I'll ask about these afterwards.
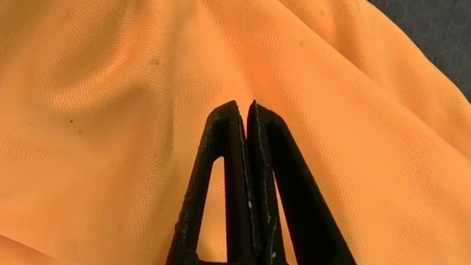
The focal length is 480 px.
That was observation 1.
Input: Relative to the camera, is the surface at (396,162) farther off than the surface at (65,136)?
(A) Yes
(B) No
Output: (A) Yes
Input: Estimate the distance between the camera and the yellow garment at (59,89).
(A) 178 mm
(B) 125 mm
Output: (B) 125 mm
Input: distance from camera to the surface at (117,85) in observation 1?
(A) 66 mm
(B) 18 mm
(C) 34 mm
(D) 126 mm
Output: (D) 126 mm
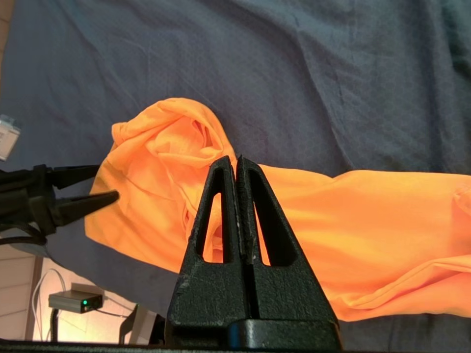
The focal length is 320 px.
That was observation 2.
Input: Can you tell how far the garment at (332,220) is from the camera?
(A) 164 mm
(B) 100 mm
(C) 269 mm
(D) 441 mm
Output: (C) 269 mm
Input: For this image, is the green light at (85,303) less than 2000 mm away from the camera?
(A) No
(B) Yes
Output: (B) Yes
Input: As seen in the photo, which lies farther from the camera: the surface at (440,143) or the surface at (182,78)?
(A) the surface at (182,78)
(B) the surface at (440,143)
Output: (A) the surface at (182,78)
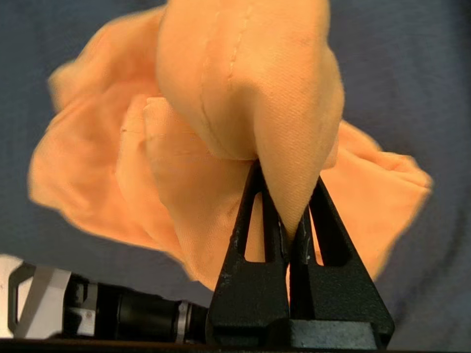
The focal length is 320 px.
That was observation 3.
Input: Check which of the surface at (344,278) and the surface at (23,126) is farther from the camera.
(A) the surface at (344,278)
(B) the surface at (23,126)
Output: (B) the surface at (23,126)
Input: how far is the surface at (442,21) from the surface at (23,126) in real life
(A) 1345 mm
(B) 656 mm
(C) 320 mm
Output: (C) 320 mm
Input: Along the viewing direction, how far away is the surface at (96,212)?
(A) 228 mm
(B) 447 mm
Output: (A) 228 mm
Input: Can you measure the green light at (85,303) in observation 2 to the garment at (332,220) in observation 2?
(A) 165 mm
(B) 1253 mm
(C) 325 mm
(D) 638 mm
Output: (B) 1253 mm
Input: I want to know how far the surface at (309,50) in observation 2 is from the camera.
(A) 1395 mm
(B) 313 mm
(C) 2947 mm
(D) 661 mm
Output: (B) 313 mm
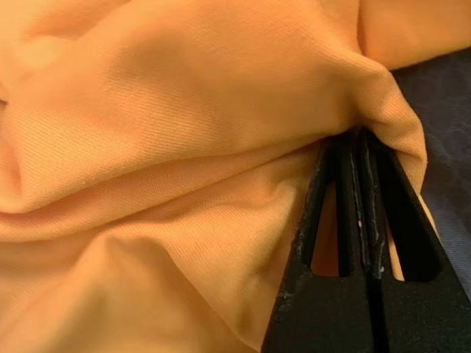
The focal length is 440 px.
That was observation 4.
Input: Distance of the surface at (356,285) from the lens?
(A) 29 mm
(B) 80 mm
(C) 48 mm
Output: (B) 80 mm
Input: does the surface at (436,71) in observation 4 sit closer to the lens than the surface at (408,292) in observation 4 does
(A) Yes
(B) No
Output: (B) No
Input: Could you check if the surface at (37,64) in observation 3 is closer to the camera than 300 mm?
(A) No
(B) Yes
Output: (B) Yes
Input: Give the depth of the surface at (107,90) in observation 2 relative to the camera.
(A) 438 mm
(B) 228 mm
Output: (A) 438 mm
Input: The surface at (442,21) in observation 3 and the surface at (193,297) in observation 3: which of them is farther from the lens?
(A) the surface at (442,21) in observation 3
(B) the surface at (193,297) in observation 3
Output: (B) the surface at (193,297) in observation 3
